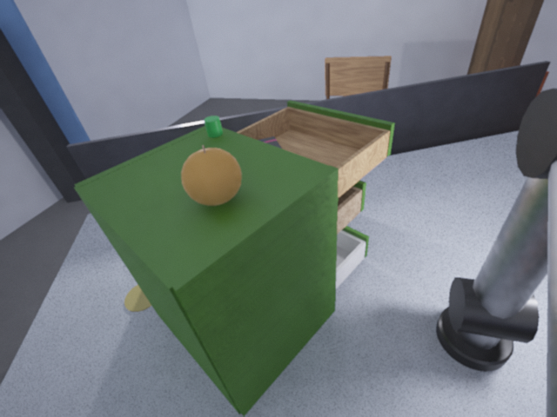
Let me know the depth of the cylinder @ (213, 126). I need it in mm. Answer in JSON.
=> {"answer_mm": 578}
depth from camera for the surface at (521, 268)
I need it in mm. Answer in JSON.
=> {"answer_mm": 423}
Is the surface at (285, 349) in excess of 1100 millimetres from the lens? Answer in JSON.
=> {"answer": false}
